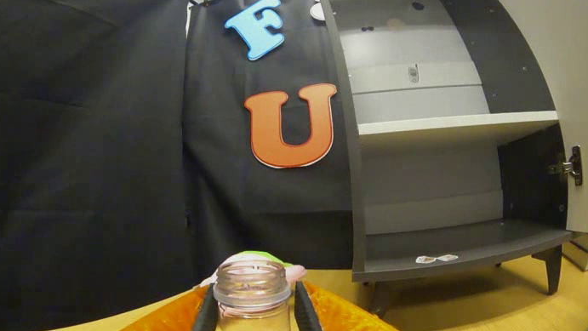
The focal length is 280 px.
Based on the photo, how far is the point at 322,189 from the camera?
694 mm

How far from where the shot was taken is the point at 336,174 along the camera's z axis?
686mm

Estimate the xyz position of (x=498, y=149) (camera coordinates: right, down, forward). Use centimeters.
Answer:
(43.1, -3.7, 45.5)

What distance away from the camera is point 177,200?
0.81m

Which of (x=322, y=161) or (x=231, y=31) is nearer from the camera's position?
(x=322, y=161)

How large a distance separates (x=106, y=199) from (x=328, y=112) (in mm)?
685

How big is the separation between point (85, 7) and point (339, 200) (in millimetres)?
1015

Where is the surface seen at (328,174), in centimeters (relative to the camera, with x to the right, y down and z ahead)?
(8.8, 2.7, 69.3)

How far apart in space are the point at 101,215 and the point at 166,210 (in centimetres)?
21.1

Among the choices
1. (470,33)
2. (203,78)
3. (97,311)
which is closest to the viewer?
(470,33)

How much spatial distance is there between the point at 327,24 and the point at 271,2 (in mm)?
748

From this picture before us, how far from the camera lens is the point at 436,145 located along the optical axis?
0.40m

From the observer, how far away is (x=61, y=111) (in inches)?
20.95

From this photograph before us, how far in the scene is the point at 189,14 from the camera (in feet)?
3.06

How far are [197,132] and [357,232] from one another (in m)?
0.69

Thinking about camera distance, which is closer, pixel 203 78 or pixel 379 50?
pixel 379 50

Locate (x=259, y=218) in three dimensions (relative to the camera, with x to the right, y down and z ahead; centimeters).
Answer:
(-9.6, 16.9, 74.6)

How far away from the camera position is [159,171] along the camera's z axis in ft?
2.53

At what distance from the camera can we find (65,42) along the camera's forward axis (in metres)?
0.50

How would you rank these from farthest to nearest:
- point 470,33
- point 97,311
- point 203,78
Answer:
point 203,78, point 97,311, point 470,33

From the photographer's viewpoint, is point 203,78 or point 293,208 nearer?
point 293,208

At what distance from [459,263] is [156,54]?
1.01 metres

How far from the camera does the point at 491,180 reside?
45.7 cm
